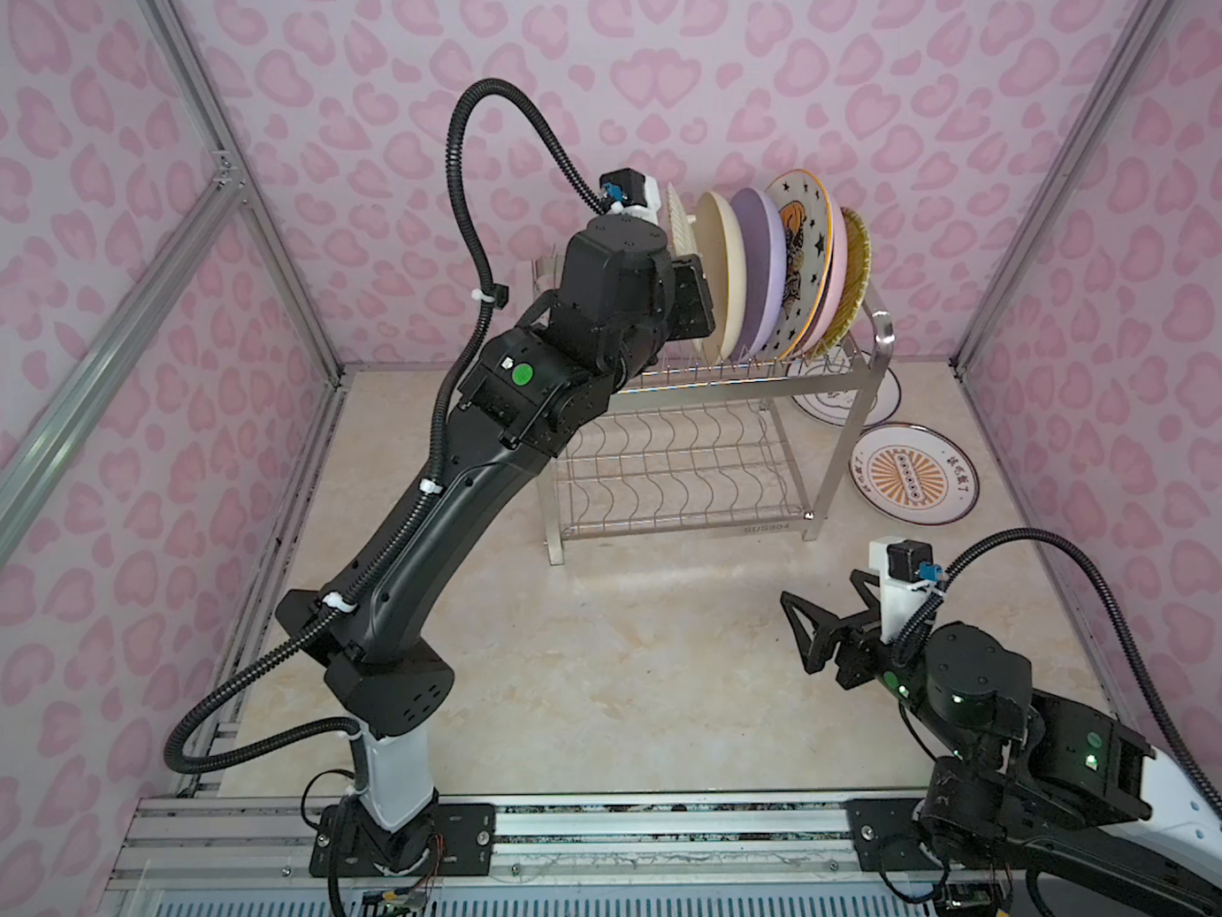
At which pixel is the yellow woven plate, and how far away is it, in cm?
(864, 245), 70.1 cm
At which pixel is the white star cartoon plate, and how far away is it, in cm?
(803, 194), 72.9 cm
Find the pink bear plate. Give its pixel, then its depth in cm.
(839, 280), 67.7 cm
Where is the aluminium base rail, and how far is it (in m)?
(590, 853), 0.742 m
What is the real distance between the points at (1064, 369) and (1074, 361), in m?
0.023
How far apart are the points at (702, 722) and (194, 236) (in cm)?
88.5
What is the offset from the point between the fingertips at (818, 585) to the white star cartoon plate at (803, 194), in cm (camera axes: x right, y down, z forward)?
-0.9, -42.5, 2.5
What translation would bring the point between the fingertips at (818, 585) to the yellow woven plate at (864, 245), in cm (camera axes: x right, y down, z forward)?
4.8, -36.1, -0.3
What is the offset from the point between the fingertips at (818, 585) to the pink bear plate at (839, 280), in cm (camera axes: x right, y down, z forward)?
1.3, -31.9, -2.7
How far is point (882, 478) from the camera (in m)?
1.065
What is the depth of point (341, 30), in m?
0.835
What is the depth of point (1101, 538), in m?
0.936
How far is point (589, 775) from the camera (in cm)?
79.9
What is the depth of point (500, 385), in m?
0.445
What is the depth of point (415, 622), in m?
0.461
